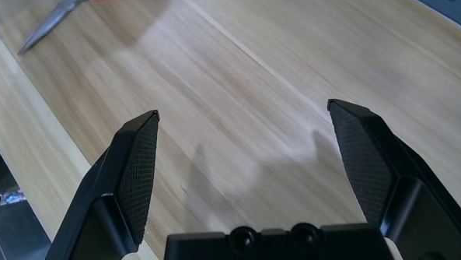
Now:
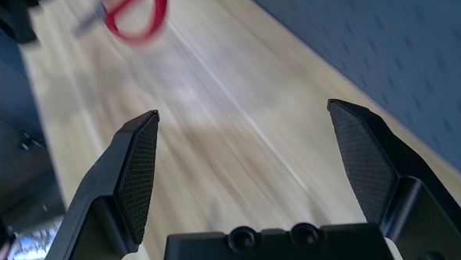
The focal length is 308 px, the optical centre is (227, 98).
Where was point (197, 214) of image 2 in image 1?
hidden
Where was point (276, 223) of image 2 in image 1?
[239, 114]
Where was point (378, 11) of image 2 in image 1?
out of view
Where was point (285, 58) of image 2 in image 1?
out of view
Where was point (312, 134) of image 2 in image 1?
[268, 5]
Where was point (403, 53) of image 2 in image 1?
out of view
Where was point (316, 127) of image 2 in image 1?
out of view
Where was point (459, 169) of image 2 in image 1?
[444, 8]
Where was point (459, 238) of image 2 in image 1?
on the gripper
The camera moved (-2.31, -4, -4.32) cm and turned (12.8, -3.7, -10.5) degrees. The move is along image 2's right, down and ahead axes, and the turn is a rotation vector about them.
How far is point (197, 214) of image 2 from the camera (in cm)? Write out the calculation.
Same point in image 1: hidden, so can't triangulate
Depth by eye ~ 25.5 cm
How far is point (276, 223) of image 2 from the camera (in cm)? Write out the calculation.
Same point in image 1: (239, 114)
Lens distortion: small
With the camera's turn undone = (239, 114) rotated by (-12.8, 3.7, 10.5) degrees = (250, 189)
Parallax in y = 189 - 223 = -34 px
Pixels from centre = 189 - 98 = 91 px
Depth = (focal length * move down - pixels from centre * move ahead) / parallax = (308 * (-4) - 91 * (-4.32)) / (-34) = (-1232 - (-393.12)) / (-34) = -838.88 / (-34) = 24.7 cm
